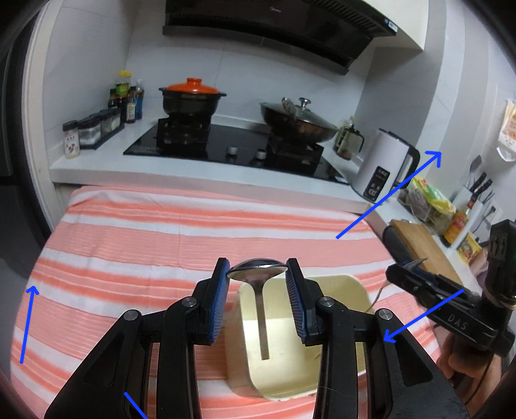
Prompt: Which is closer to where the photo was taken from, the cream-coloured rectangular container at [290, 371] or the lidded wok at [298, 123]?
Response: The cream-coloured rectangular container.

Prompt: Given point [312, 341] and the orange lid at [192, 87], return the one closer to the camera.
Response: Point [312, 341].

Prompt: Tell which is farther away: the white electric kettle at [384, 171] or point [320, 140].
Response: Point [320, 140].

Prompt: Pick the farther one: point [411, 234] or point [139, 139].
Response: Point [139, 139].

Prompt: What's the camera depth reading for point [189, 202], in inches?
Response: About 17.0 in.

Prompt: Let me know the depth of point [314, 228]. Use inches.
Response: About 19.6 in.

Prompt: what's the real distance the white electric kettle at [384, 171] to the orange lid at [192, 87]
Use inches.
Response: About 26.7 in.

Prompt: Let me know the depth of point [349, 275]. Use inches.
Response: About 8.8 in.

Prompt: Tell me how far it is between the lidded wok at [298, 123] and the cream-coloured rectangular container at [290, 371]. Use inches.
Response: About 25.2 in.

